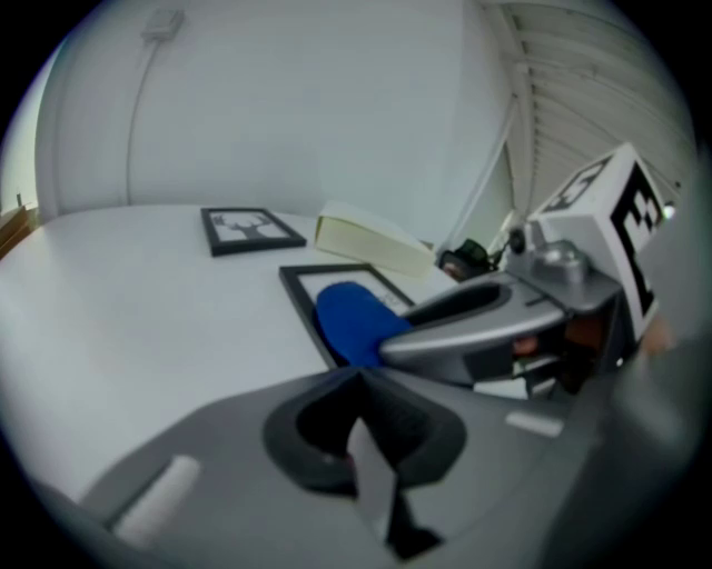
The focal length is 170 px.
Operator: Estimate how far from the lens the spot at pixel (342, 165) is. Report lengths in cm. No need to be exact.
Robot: That's 52 cm.
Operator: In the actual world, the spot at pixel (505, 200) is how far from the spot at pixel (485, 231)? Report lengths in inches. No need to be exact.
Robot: Best guess: 29 in.
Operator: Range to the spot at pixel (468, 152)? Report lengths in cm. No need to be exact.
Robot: Around 85 cm.
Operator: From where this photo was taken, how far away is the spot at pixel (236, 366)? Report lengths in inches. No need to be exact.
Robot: 4 in.
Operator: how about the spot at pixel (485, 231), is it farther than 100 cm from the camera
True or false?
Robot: true
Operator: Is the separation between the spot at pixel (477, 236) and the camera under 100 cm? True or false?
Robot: false
